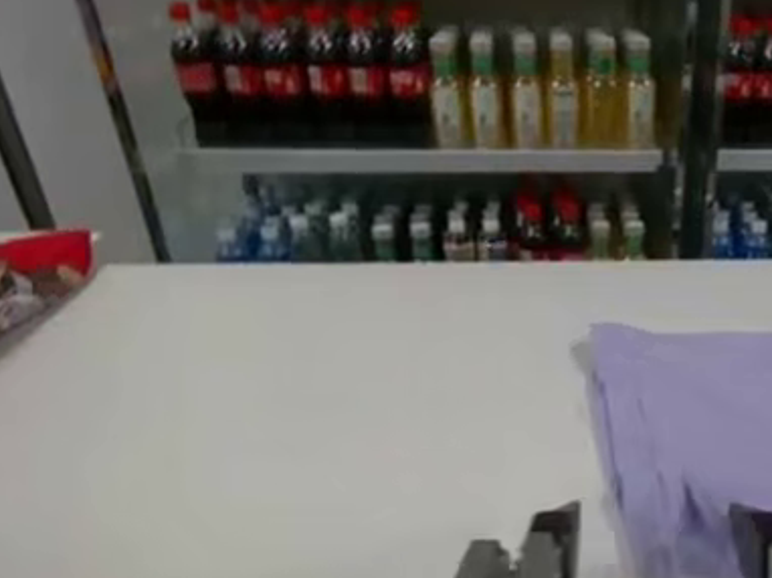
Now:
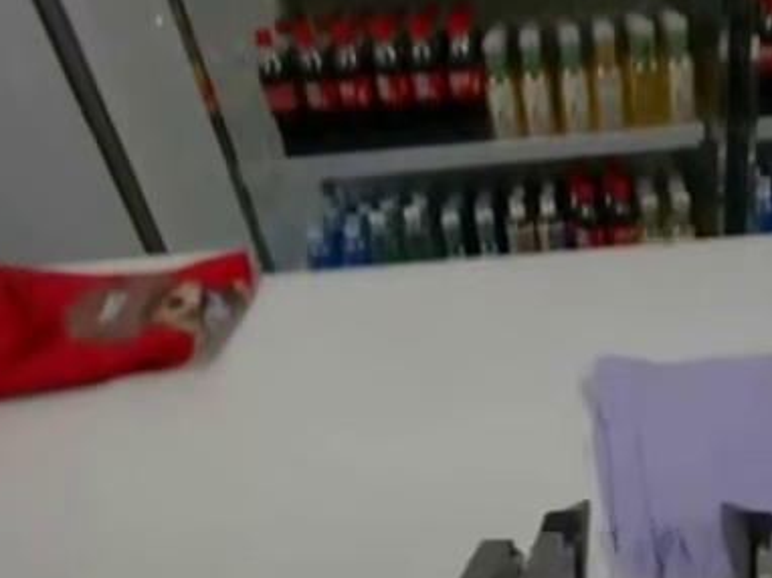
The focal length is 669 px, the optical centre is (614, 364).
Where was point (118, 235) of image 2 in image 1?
[2, 217]
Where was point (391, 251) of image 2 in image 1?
[312, 255]
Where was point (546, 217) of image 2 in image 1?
[488, 234]
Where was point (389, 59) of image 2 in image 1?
[323, 48]
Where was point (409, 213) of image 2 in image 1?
[336, 219]
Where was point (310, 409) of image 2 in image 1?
[110, 437]
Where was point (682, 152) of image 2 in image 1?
[637, 181]
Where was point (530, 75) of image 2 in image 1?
[480, 80]
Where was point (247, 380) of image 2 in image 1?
[35, 393]
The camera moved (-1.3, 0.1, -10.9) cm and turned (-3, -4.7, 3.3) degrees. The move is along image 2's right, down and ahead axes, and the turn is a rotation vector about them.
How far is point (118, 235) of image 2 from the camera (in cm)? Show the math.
Match in image 1: (2, 217)
Lens distortion: too large to triangulate
Depth ≈ 198.5 cm
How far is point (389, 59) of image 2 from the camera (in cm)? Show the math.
Match in image 1: (323, 48)
Lens distortion: small
With the camera's turn undone = (323, 48) rotated by (3, 4.7, -3.3) degrees = (361, 31)
Parallax in x = 361 - 389 = -28 px
Pixels from centre = 361 - 614 = -253 px
Depth = (focal length · move right - pixels from centre · move ahead) / parallax = (669 · (-1.3) - (-253) · (-10.9)) / (-28) = (-869.7 - 2757.7) / (-28) = -3627.4 / (-28) = 129.6 cm
